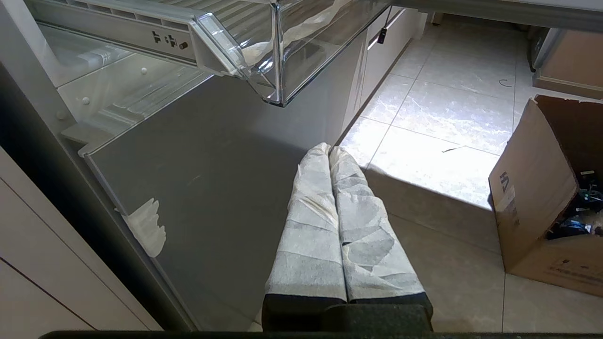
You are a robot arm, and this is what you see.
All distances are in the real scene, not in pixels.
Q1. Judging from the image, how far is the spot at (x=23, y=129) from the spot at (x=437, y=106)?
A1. roughly 187.9 centimeters

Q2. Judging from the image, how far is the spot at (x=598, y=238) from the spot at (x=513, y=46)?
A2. roughly 221.3 centimeters

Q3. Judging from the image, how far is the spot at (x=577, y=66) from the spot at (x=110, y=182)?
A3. roughly 257.2 centimeters

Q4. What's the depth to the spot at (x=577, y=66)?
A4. roughly 189.2 centimeters

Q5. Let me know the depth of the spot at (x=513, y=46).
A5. roughly 242.5 centimeters

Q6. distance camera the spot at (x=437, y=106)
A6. roughly 179.8 centimeters

